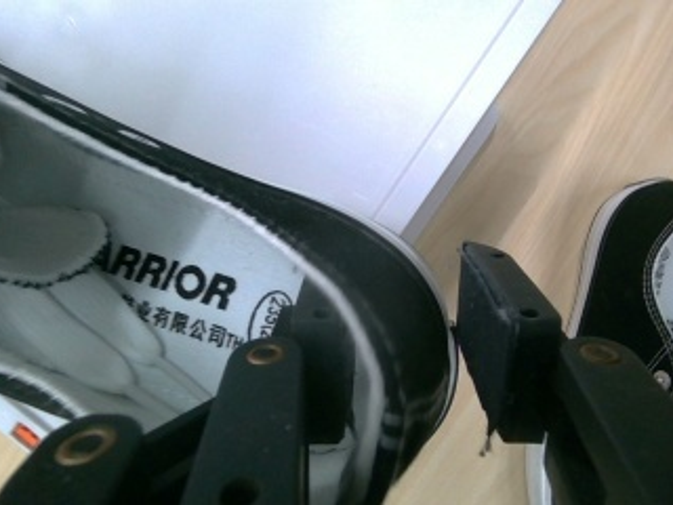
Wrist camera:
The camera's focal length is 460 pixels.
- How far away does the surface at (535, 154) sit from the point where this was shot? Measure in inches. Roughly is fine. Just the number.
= 11
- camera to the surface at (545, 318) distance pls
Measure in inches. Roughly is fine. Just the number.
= 3
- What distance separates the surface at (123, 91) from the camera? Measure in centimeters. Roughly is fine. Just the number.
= 15
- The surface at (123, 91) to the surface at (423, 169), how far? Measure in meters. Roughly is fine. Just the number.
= 0.10
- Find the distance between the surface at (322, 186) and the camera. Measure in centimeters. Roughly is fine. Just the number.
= 14
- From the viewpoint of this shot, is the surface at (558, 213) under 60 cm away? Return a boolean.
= True
